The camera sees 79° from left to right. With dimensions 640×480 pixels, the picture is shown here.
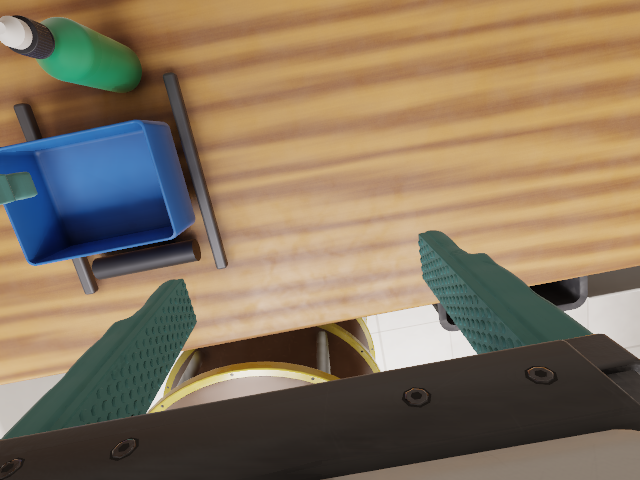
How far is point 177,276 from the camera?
0.64m

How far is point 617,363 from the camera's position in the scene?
76mm

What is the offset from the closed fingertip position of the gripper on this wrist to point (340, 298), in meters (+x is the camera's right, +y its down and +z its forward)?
(0.042, 0.081, 0.477)

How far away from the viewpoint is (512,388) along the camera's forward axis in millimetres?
63

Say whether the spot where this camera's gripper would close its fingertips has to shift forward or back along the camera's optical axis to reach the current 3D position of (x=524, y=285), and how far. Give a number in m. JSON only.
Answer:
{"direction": "back", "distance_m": 0.070}

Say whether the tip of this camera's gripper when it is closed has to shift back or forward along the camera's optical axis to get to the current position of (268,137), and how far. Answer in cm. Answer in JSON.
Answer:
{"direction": "forward", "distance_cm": 40.4}

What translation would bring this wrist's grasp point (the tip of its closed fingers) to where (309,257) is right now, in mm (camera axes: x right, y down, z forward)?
(-10, 10, 456)

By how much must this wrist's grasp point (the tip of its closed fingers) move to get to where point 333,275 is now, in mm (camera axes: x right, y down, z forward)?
(30, 41, 465)

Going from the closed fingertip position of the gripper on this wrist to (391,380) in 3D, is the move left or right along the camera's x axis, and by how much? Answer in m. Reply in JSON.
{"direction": "right", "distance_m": 0.020}

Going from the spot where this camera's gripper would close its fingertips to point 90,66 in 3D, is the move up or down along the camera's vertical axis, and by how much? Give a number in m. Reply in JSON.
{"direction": "up", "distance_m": 0.213}

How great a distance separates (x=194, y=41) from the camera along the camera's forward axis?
1.812ft

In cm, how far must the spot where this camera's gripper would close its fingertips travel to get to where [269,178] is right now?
44.2

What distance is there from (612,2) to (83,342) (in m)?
0.98

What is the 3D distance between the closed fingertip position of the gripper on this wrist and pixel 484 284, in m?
0.09

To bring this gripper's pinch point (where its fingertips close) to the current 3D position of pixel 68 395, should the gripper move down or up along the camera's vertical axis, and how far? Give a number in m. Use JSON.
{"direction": "down", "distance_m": 0.023}

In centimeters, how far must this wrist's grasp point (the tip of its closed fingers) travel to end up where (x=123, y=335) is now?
8.0

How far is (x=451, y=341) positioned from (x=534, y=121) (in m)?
1.30

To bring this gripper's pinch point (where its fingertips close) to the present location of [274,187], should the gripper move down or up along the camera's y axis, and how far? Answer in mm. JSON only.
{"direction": "up", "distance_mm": 101}

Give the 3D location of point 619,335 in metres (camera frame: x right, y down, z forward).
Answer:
(1.320, 0.421, 1.712)

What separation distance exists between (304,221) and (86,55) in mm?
350
